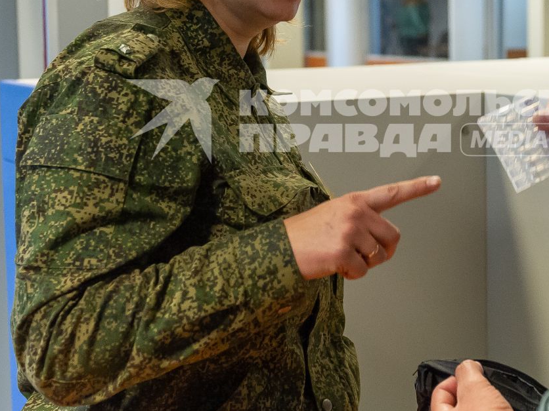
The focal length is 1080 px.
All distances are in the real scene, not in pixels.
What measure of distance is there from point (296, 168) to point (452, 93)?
732 millimetres

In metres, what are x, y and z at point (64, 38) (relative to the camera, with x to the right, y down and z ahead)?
(-0.52, -0.42, 2.71)

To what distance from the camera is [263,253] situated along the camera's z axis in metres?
1.12

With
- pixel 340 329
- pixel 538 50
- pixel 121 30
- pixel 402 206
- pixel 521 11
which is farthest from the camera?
pixel 521 11

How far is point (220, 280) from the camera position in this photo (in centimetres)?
111

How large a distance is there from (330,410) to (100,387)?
0.36m

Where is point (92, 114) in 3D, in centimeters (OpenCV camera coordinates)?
(-19, -10, 115)

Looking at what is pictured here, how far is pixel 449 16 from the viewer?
11881 millimetres

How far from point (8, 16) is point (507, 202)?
78.0 inches

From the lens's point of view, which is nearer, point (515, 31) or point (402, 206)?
point (402, 206)

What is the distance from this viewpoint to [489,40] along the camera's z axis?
39.1 ft

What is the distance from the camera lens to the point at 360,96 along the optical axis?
2.02m

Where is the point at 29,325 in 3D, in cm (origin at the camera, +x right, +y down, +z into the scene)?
(-25, 12, 113)

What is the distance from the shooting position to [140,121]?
1165 mm

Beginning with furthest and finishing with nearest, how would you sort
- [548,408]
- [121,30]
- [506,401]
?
[121,30] > [506,401] > [548,408]

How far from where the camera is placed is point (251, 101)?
140 centimetres

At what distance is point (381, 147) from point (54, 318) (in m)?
1.04

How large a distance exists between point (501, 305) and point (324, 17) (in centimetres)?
1309

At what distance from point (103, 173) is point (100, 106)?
75mm

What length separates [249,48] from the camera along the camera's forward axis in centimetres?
151

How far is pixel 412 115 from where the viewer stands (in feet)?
6.72
